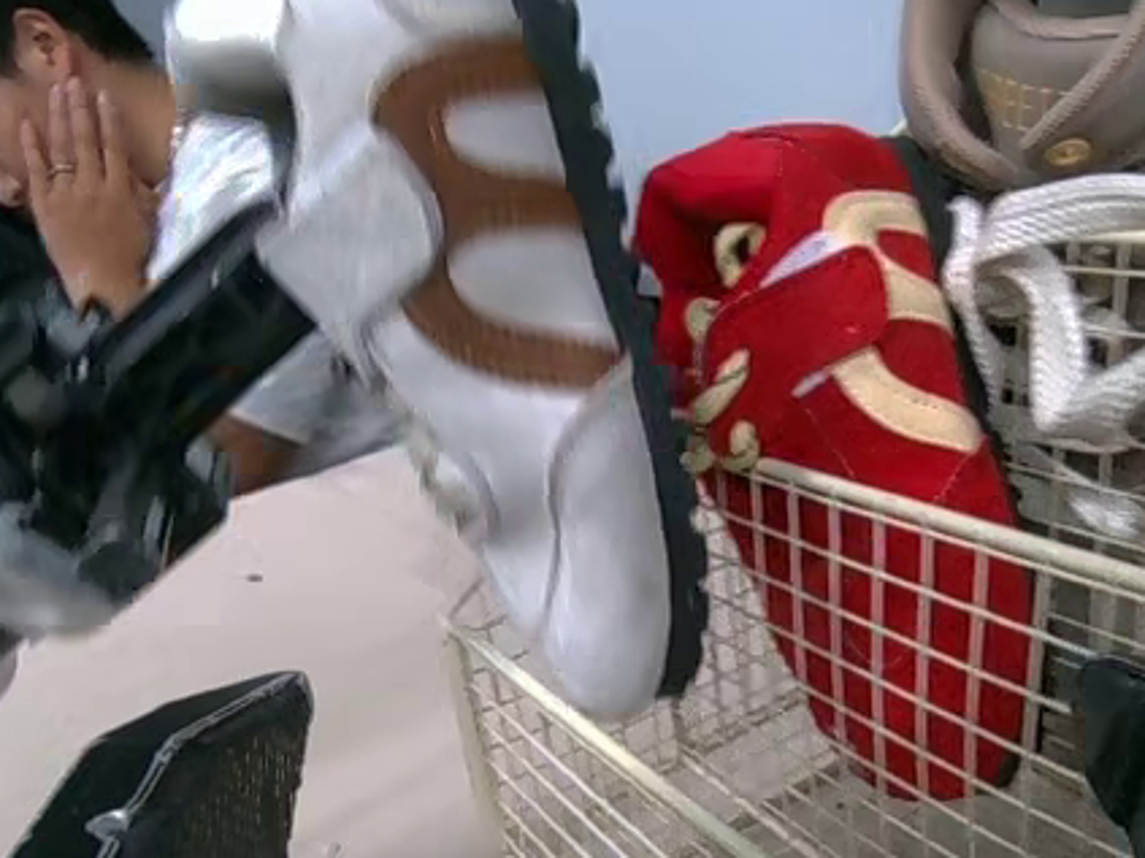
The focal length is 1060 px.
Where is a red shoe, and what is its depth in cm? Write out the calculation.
Location: (805, 323)
Opposite edges: (746, 133), (948, 796)
Size in pixels = √((948 − 746)² + (796 − 133)²) = 693 px
True size ≈ 15.4 cm
Depth = focal length × true size ÷ size in pixels = 1060 × 15.4 ÷ 693 = 23.6 cm
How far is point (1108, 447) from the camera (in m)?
0.216
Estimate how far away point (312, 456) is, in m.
0.901
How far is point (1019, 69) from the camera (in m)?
0.222
